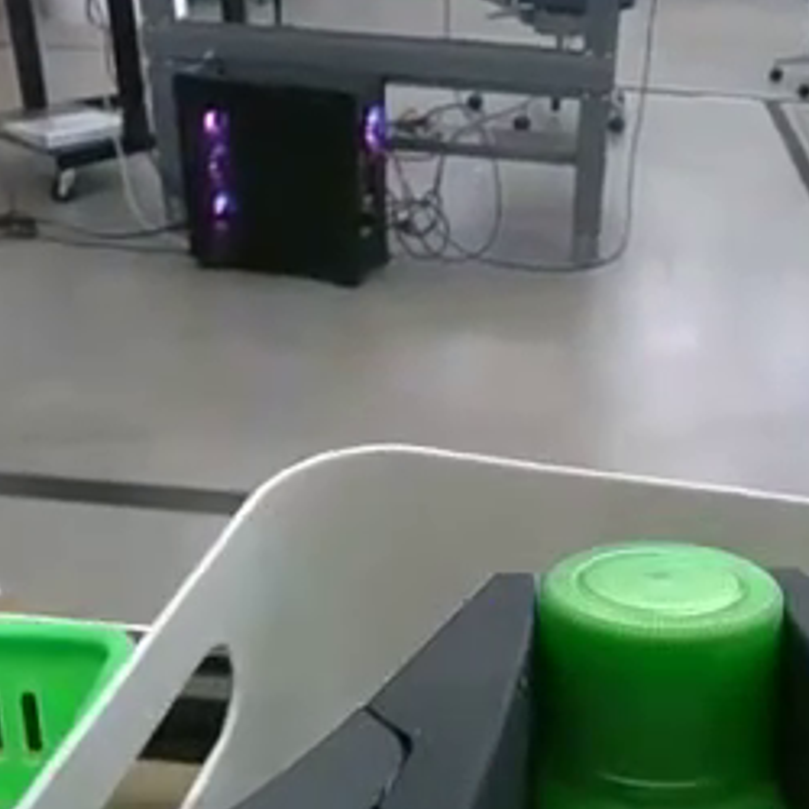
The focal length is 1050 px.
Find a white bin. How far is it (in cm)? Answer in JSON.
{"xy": [380, 529], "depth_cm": 19.7}
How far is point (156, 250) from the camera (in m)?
2.822
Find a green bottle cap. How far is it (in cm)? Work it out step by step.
Pixel: (658, 613)
Endpoints: (660, 545), (660, 784)
Apparent size = 784 - 545 = 239 px
Physical size ≈ 2.2 cm
Depth = focal length * physical size / apparent size = 1050 * 2.2 / 239 = 9.7 cm
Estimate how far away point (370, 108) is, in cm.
252.3
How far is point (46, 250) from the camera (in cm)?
277.1
